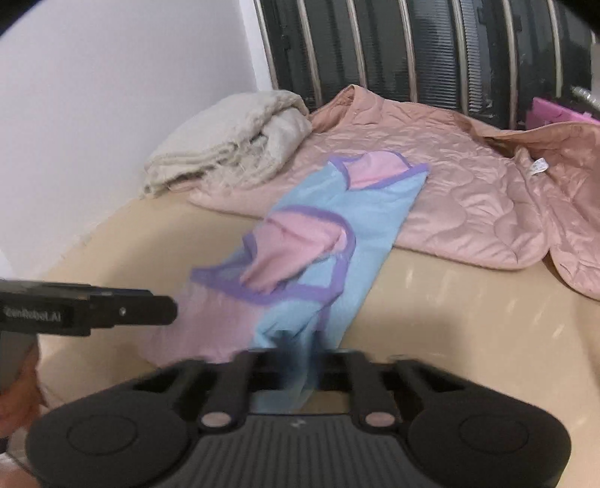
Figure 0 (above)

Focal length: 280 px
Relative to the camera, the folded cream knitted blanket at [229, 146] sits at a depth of 39 centimetres.
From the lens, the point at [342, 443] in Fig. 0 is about 5 centimetres away.
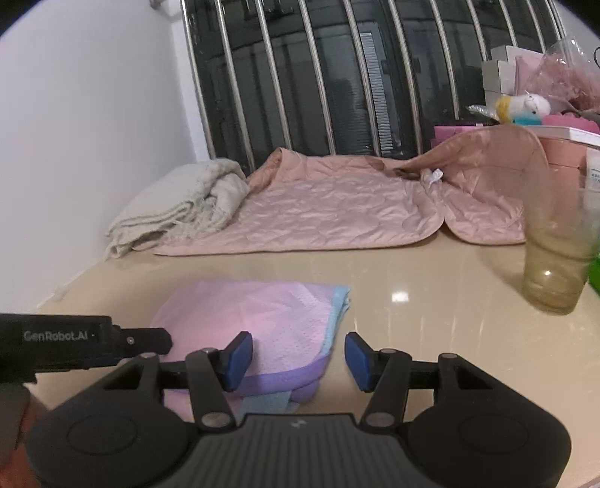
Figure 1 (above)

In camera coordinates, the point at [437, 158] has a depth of 50 centimetres.
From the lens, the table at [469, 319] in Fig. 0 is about 17 centimetres away.
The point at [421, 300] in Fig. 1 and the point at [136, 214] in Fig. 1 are 56 centimetres apart.
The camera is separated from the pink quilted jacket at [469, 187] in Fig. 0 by 30 centimetres.
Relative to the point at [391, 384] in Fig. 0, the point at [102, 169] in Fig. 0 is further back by 38 centimetres.
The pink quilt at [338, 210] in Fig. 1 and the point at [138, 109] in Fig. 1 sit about 71 centimetres from each other.
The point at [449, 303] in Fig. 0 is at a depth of 18 centimetres.
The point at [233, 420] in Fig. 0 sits 5 centimetres from the camera.
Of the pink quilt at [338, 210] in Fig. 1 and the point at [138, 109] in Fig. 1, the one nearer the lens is the pink quilt at [338, 210] in Fig. 1.
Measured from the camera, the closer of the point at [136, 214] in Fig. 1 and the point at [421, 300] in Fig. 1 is the point at [421, 300] in Fig. 1.
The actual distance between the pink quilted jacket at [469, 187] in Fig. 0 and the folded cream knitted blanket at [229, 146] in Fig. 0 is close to 35 centimetres.
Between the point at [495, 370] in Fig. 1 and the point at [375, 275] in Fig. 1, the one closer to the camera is the point at [495, 370] in Fig. 1.
